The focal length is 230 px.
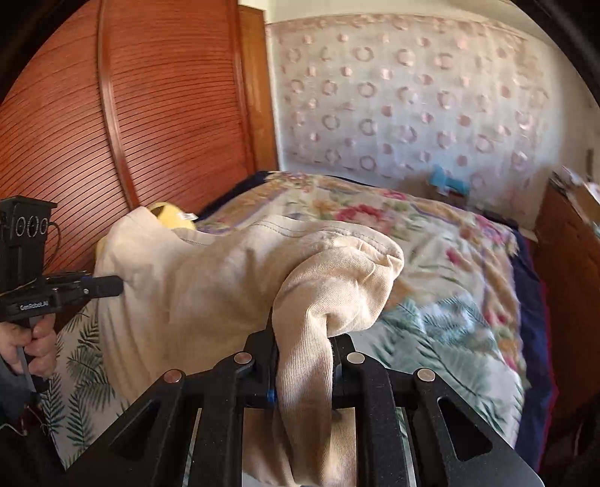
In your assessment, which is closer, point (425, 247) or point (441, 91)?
point (425, 247)

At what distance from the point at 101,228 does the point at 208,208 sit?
0.535 m

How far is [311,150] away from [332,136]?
243 mm

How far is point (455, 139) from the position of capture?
4.034ft

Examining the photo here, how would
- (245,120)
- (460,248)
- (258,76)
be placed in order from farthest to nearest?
(258,76) → (245,120) → (460,248)

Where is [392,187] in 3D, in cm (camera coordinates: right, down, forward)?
(76.0, -54.8, 171.6)

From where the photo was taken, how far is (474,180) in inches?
50.96

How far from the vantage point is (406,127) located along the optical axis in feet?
4.548

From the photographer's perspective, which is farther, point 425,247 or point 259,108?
point 259,108

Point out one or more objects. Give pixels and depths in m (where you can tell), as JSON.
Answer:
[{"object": "floral quilt", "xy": [431, 240], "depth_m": 0.910}, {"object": "slatted wooden panel", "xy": [131, 131], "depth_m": 0.591}, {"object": "garment", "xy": [195, 285]}]

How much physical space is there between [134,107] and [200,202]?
549 millimetres

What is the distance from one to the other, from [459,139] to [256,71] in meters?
1.712

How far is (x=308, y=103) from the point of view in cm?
164.0

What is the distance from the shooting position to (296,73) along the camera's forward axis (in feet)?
4.948

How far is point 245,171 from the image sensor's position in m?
1.194

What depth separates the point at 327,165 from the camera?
1.916 metres

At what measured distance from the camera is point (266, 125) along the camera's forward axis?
189.0 cm

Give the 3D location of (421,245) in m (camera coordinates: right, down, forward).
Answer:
(0.519, -0.041, 0.885)
